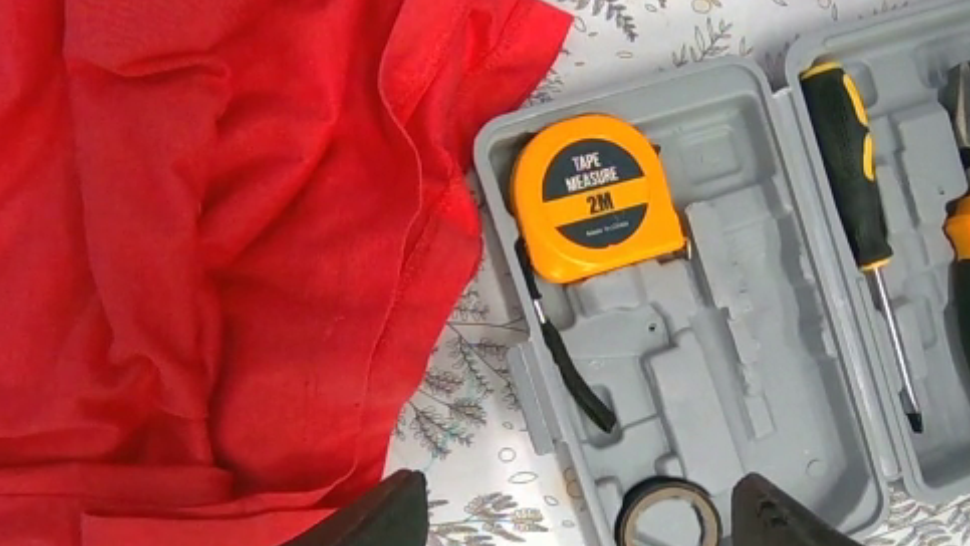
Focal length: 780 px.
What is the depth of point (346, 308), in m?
0.259
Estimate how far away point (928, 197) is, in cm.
32.8
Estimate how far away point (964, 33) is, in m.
0.338
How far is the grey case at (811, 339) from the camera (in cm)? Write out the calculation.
True size ≈ 19.8 cm
Opposite edges: (736, 58), (863, 532)
Size in the image = √((863 − 736)² + (532 − 58)²) = 491 px
Distance from the camera = focal length × true size ÷ size in the image = 780 × 19.8 ÷ 491 = 31.5 cm
